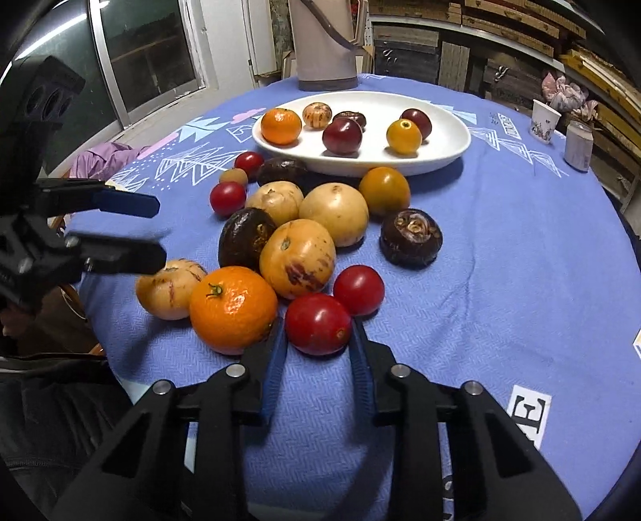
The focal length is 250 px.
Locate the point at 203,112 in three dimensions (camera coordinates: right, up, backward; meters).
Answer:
(-0.676, 0.906, -1.156)

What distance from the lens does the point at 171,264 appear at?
130mm

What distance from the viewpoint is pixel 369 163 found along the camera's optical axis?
17.2 centimetres

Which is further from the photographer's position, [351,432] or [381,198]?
[381,198]

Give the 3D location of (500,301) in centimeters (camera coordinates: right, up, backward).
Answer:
(12.0, -2.4, -12.6)

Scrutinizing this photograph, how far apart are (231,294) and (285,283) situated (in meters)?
0.03

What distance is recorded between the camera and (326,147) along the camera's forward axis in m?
0.23

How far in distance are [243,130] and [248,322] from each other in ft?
1.17

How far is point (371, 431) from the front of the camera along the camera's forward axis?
3.60 inches

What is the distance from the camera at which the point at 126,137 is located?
849 millimetres

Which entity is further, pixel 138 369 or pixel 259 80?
pixel 259 80

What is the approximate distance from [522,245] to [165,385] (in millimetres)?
245

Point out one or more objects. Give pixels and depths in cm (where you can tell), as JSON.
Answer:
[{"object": "white oval plate", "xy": [449, 148]}, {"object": "glossy mandarin", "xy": [233, 309], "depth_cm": 10.0}]

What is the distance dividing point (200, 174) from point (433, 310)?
0.937 feet

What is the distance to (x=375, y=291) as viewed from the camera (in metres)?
0.12

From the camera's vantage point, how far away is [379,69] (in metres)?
1.12

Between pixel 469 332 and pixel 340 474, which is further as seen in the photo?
pixel 469 332

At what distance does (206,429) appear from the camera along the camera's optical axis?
0.164ft
